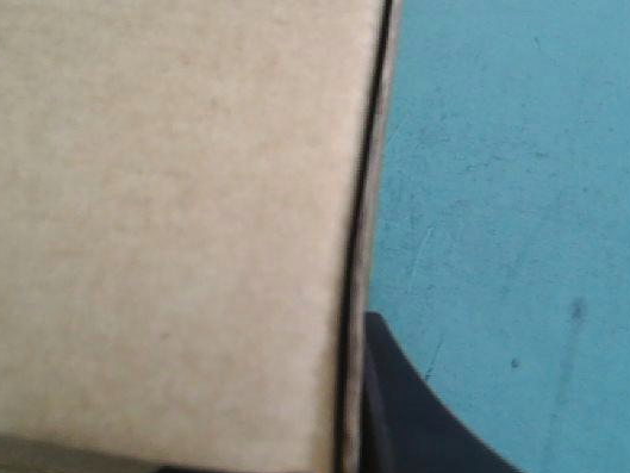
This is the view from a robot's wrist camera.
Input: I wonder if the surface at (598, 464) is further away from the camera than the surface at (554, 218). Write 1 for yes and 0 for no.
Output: 0
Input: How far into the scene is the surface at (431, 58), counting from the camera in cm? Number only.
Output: 30.8
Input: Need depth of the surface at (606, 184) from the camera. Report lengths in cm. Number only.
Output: 28.0
